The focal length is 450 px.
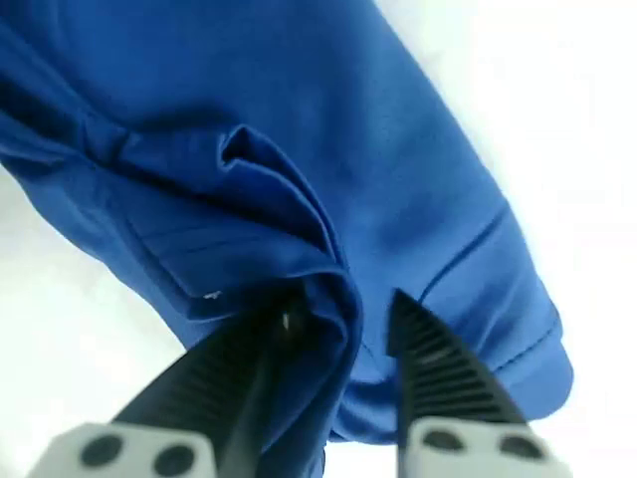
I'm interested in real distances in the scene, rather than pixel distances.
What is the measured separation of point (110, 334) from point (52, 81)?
88 mm

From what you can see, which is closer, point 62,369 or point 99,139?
point 99,139

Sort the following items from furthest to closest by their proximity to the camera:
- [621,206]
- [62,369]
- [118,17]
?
[62,369] > [621,206] > [118,17]

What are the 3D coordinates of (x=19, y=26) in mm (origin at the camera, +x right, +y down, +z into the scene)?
(-81, -56, 117)

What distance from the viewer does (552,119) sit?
131 millimetres

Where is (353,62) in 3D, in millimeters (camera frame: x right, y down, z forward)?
(6, -45, 115)

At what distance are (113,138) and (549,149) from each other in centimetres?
12.6

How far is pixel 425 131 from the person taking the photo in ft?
0.40

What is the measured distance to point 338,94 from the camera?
0.12 meters

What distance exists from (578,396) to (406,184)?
0.388ft

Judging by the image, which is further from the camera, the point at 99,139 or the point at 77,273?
the point at 77,273

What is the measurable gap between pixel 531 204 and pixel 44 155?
0.475 ft

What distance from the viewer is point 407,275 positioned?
5.16 inches

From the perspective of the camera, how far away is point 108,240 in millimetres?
132

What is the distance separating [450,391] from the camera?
89 millimetres

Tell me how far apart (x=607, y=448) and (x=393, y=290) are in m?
0.13

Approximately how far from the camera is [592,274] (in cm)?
15.2

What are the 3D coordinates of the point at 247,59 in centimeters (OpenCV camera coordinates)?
(-2.2, -4.8, 11.9)

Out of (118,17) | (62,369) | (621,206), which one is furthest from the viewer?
(62,369)

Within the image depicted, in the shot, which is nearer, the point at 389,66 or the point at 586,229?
the point at 389,66

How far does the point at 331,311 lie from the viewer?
0.429 feet

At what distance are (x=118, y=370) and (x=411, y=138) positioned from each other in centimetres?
13.7

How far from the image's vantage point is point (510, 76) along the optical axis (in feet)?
0.41
